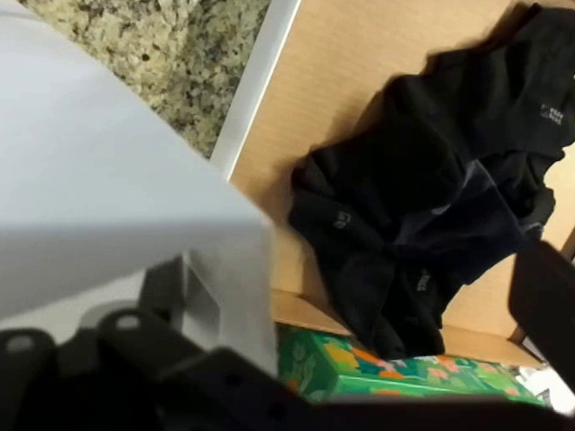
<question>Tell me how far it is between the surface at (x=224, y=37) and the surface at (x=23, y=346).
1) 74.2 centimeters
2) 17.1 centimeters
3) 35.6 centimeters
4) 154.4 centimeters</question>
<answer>3)</answer>
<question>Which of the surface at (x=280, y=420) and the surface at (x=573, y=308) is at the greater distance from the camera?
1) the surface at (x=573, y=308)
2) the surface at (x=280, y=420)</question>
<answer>1)</answer>
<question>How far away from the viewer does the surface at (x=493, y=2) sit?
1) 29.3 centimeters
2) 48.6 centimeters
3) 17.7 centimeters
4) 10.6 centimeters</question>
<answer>2)</answer>
